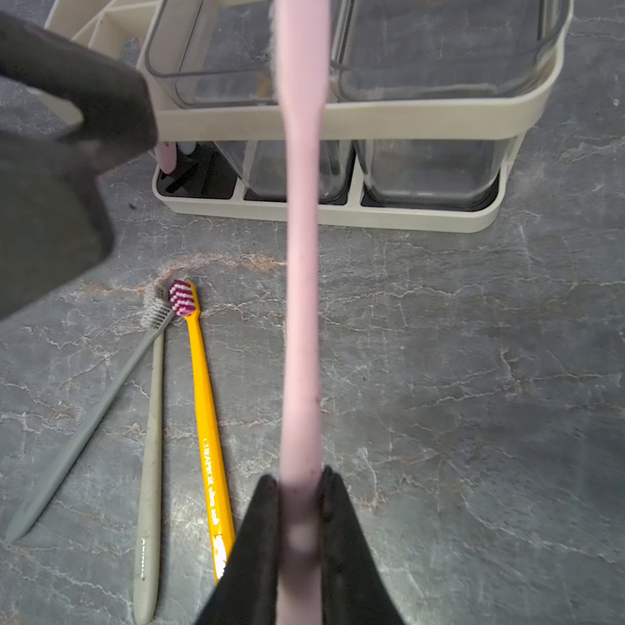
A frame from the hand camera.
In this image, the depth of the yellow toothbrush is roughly 23.7 cm.
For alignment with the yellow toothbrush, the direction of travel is left.
